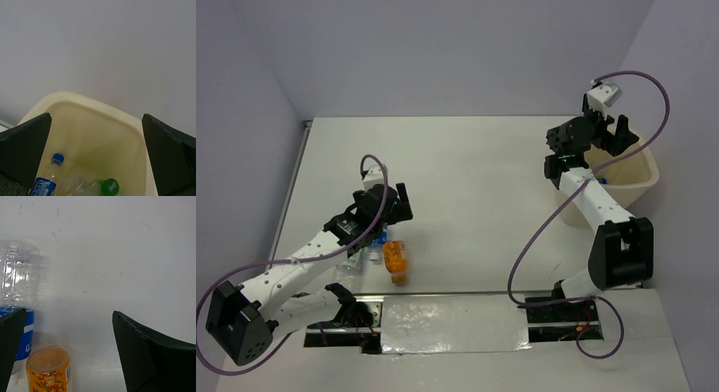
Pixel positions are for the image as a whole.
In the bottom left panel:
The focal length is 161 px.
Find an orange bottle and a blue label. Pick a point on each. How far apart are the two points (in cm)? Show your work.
Orange bottle: pixel (48, 369), depth: about 20.9 cm
Blue label: pixel (27, 337), depth: about 22.3 cm
Gap across the image: about 5.0 cm
Depth gap = 22.3 - 20.9 = 1.4 cm
Straight-line distance = sqrt(gap across the image^2 + depth gap^2) = sqrt(5.0^2 + 1.4^2) = 5.2 cm
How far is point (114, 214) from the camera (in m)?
0.305
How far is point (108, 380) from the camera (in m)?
0.289
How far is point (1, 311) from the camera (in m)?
0.208
